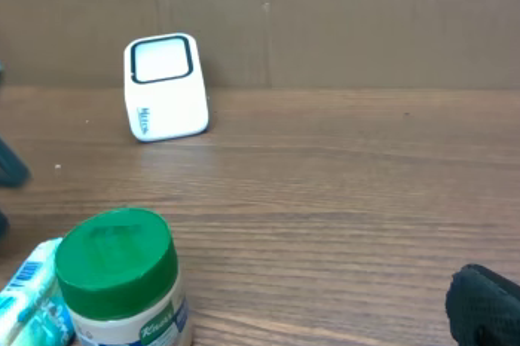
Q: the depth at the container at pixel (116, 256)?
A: Around 26.0 cm.
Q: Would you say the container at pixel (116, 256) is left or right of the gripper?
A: Left, I think.
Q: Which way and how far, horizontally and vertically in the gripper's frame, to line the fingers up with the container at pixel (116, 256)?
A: It's 5.7 cm left and 10.8 cm down.
